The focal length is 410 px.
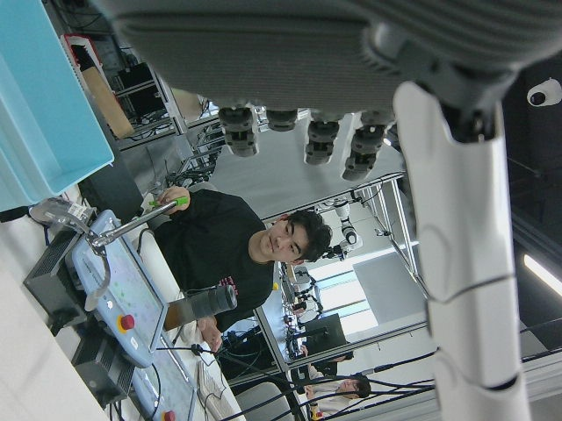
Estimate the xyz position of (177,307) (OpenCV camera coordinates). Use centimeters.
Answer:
(-29.6, 28.0, 114.8)

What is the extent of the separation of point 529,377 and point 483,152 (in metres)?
0.76

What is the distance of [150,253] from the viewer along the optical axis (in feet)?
4.08

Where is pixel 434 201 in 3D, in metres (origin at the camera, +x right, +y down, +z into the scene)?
(0.030, -0.001, 0.081)

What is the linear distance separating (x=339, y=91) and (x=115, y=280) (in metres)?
0.84

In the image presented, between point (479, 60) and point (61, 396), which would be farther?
point (61, 396)

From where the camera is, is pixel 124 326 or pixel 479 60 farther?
pixel 124 326

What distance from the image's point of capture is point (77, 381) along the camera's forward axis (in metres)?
0.65

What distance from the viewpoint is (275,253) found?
155.0 cm

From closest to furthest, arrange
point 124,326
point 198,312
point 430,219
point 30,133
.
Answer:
1. point 430,219
2. point 30,133
3. point 124,326
4. point 198,312

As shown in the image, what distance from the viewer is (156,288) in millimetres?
998

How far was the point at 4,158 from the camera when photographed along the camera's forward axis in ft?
1.70

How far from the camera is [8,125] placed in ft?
1.66

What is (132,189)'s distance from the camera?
1205mm

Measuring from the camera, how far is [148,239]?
1.26 m

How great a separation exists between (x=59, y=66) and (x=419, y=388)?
868 mm

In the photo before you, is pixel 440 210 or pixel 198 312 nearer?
pixel 440 210

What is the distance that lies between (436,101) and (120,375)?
0.88 metres

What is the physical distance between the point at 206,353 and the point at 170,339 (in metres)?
0.31

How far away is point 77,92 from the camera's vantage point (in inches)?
28.16

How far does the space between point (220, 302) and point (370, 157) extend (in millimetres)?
997

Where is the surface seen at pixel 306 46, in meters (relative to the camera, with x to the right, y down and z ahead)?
(0.005, -0.030, 0.075)

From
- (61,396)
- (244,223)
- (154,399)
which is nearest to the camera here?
(61,396)
